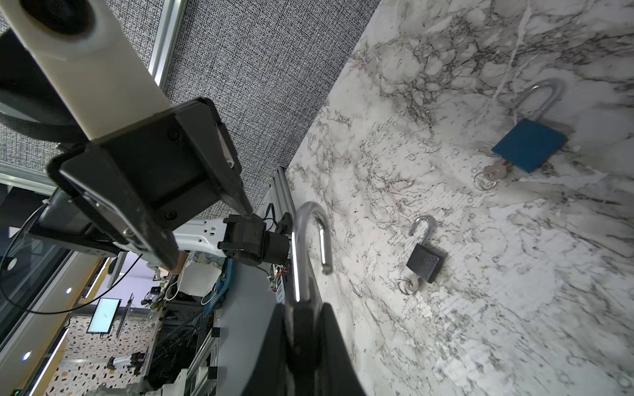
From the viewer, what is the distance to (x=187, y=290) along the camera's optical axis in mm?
847

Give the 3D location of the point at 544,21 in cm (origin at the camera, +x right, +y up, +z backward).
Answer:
(23.9, 15.9, -22.3)

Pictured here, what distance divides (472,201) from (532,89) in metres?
0.114

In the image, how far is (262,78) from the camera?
2.007ft

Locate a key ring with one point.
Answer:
[408,285]

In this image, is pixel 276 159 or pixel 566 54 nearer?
pixel 566 54

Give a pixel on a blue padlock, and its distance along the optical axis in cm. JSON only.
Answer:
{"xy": [528, 144], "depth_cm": 19.4}

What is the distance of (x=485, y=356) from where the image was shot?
185 millimetres

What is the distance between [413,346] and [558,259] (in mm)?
147

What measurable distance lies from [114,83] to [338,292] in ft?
1.123

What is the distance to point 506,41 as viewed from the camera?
250mm

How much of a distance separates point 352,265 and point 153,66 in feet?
2.004

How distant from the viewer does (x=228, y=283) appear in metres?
0.768

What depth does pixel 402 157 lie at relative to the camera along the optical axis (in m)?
0.322

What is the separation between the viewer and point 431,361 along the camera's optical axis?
0.707ft

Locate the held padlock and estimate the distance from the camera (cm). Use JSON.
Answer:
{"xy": [300, 291], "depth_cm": 7.0}

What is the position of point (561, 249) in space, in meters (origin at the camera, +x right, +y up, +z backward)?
(0.193, -0.042, -0.168)

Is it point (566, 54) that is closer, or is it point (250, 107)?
point (566, 54)

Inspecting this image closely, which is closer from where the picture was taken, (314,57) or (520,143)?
(520,143)

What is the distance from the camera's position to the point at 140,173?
143 mm
